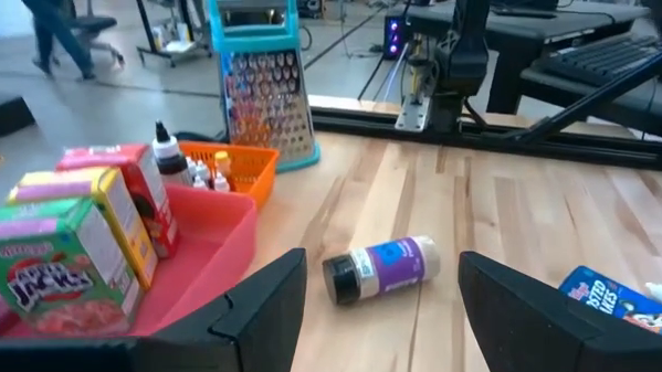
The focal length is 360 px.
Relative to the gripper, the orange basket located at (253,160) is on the left.
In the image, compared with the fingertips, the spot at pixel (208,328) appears lower.
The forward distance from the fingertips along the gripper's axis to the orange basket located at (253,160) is 0.39m.
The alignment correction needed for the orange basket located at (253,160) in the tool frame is 0.15m left and 0.06m down.
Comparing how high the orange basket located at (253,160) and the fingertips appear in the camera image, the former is higher.
